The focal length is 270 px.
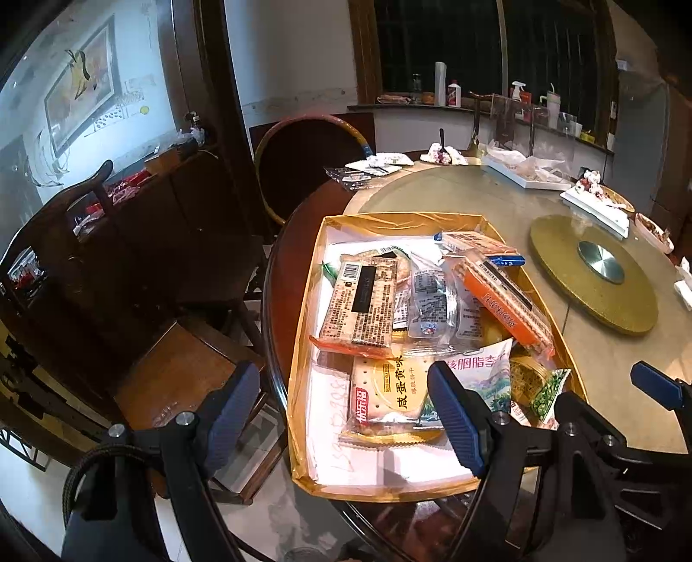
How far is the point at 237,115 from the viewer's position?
1.182 metres

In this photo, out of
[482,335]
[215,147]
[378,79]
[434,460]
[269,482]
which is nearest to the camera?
[434,460]

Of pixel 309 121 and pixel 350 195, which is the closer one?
pixel 350 195

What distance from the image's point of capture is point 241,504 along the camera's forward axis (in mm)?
710

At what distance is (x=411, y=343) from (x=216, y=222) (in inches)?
47.82

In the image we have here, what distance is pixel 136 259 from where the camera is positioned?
2.244ft

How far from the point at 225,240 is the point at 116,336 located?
652 millimetres

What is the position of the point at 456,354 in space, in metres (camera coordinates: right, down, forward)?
(0.089, 0.048, 0.192)

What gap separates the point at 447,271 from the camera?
0.673 ft

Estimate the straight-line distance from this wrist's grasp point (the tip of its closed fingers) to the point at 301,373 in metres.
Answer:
0.085

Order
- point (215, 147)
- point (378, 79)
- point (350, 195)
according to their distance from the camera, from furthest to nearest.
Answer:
point (378, 79)
point (215, 147)
point (350, 195)

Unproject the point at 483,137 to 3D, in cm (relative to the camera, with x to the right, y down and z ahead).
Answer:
(85.3, -93.9, 125.0)

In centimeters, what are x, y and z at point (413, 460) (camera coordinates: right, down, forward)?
(5.1, 12.1, 16.1)

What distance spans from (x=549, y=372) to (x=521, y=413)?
0.038 metres

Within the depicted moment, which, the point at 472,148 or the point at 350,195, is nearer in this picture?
the point at 350,195

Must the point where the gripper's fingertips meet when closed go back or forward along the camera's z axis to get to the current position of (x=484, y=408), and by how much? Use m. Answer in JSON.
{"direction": "back", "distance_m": 0.055}

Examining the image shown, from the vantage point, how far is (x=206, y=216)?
1.070 meters

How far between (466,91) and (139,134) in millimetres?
1731

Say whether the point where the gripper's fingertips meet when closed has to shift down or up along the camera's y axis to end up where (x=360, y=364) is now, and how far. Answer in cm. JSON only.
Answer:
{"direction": "down", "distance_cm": 2.2}

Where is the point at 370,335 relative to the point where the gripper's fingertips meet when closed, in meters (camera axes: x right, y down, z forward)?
(0.021, -0.002, 0.070)

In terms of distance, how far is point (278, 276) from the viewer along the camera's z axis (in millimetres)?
383

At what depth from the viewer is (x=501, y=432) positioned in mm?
63

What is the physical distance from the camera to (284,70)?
1.144 metres

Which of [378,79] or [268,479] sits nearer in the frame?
[268,479]

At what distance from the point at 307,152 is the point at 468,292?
62.66 inches

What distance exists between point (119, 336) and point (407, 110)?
5.676ft

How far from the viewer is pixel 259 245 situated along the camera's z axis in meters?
1.051
